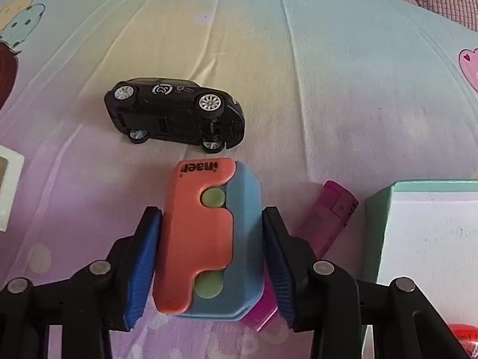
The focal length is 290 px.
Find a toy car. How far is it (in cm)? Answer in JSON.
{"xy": [175, 111], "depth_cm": 13.2}
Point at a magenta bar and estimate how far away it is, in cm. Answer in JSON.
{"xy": [335, 206], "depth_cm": 12.2}
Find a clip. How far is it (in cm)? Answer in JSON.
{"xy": [4, 183], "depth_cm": 13.4}
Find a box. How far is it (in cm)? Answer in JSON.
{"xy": [383, 211], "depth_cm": 10.0}
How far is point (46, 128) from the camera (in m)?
0.169
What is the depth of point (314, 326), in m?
0.063
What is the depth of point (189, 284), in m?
0.091
